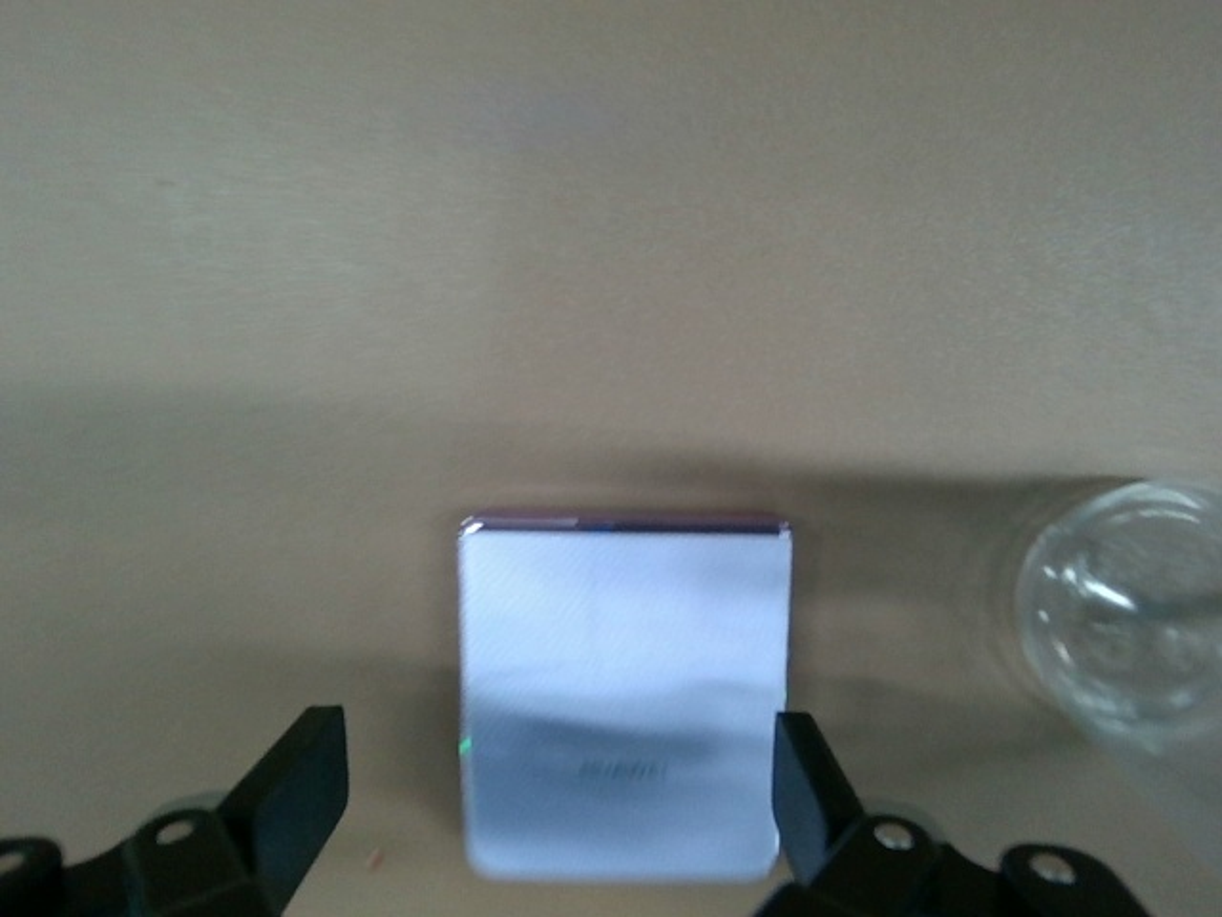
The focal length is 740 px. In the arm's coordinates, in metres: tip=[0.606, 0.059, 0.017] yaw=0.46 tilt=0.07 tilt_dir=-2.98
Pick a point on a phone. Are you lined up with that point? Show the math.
Phone: at (625, 635)
Where the gripper would land: (572, 711)
Error right in the image ~ 0.013 m
Error up in the image ~ 0.019 m
Image right, in the arm's axes = (cos(yaw), sin(yaw)) = (cos(0.46), sin(0.46)) = (0.896, 0.444)
Image up, in the arm's axes = (-sin(yaw), cos(yaw)) = (-0.444, 0.896)
Move = error right * image right + error up * image up = 0.013 * (0.896, 0.444) + 0.019 * (-0.444, 0.896) = (0.003, 0.023) m
New position = tip + move = (0.606, 0.059) + (0.003, 0.023) = (0.609, 0.082) m
Length of the move = sqrt(0.003**2 + 0.023**2) = 0.023 m
Lined up (within 0.02 m)? 0.023 >= 0.02, so no
